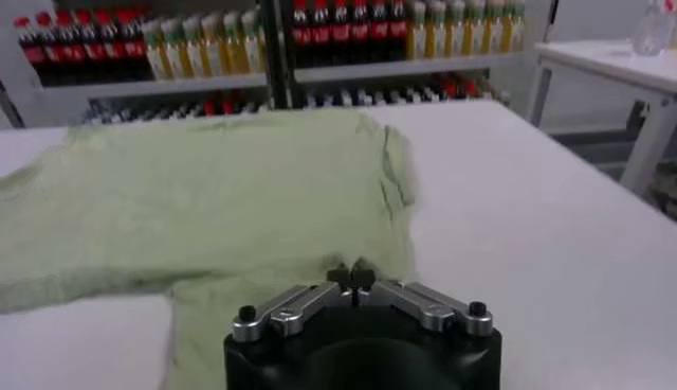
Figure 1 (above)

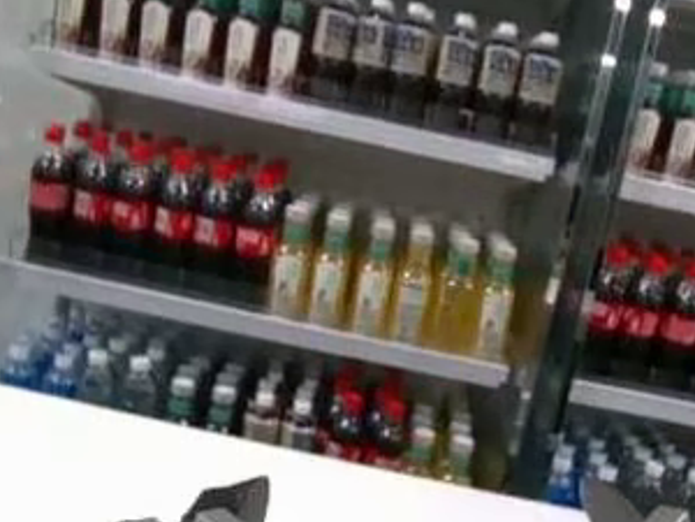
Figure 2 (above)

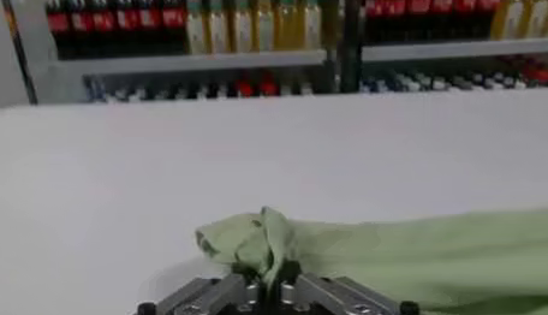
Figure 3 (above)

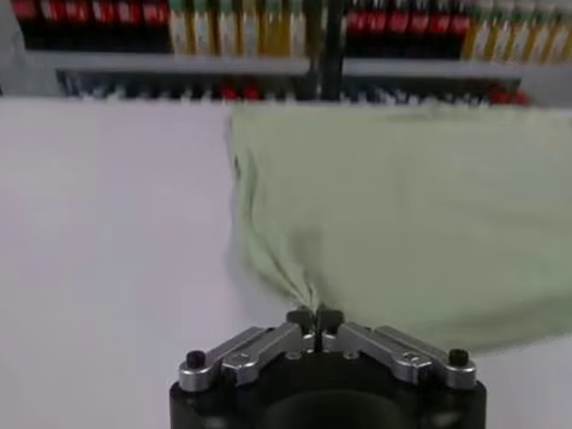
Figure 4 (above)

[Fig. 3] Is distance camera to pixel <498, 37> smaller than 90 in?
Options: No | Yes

Yes

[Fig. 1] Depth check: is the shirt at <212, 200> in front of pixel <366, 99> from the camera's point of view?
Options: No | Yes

Yes

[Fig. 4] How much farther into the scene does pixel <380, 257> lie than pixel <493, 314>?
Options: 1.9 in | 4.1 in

1.9 in

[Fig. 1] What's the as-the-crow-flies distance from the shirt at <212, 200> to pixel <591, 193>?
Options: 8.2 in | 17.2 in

17.2 in

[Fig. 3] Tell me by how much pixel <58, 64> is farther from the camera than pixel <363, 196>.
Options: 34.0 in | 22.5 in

34.0 in

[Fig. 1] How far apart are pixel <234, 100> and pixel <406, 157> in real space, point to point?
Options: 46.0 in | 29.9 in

46.0 in

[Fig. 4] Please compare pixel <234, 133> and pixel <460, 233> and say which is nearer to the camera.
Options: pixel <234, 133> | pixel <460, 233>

pixel <460, 233>

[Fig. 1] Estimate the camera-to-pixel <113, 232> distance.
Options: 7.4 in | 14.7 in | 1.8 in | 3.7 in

14.7 in

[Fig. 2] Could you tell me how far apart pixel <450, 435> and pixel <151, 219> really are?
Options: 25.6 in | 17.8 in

25.6 in

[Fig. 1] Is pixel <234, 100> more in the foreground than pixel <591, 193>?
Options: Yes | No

No

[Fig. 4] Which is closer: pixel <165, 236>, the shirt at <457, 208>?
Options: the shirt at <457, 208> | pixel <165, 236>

pixel <165, 236>

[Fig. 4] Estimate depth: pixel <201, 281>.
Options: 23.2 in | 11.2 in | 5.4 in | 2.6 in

11.2 in

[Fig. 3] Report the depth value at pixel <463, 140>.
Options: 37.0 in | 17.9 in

17.9 in

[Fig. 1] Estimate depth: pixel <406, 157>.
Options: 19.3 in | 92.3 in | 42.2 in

19.3 in

